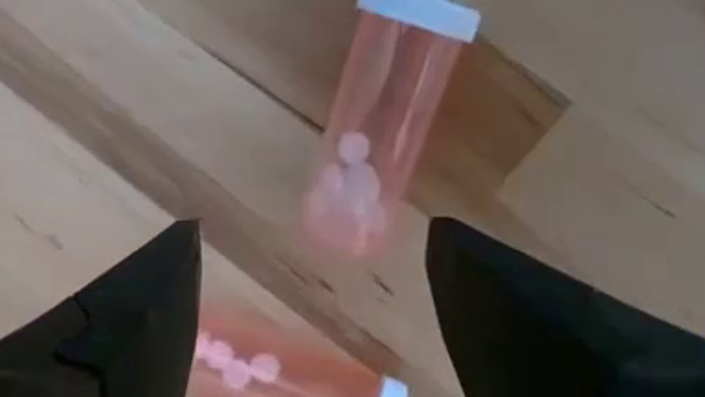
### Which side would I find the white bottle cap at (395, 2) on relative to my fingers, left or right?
I'm going with right.

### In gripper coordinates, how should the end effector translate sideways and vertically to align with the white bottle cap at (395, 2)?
It's 1.8 centimetres right and 3.8 centimetres up.

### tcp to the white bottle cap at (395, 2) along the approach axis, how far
4.0 centimetres.

